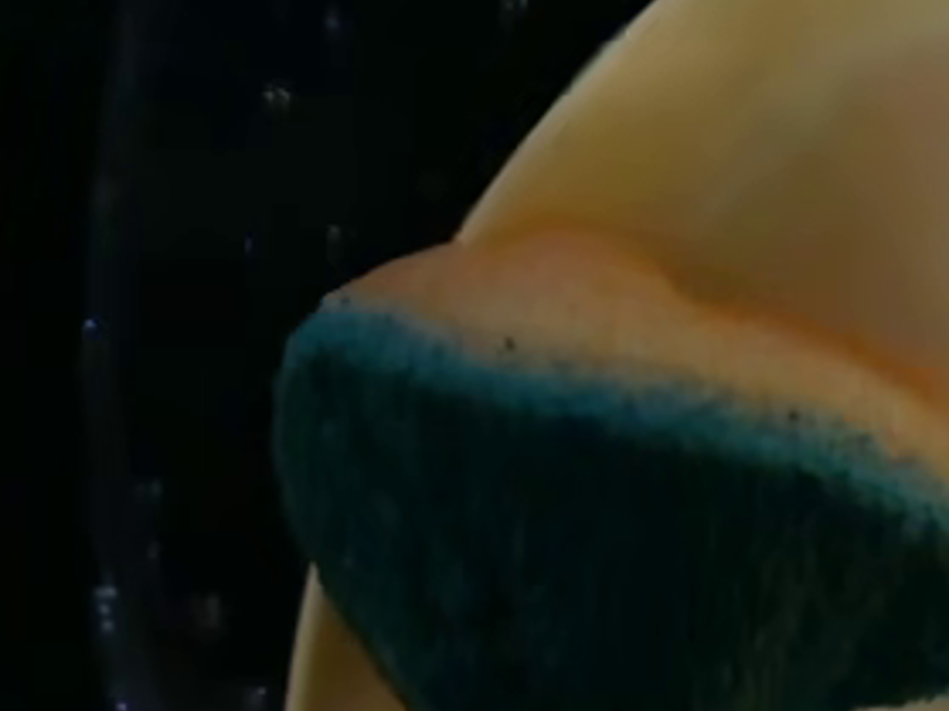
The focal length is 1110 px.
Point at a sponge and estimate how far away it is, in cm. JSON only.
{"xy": [675, 525], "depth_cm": 8.1}
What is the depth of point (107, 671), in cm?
11.1
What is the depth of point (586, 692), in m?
0.078
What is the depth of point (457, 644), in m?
0.080
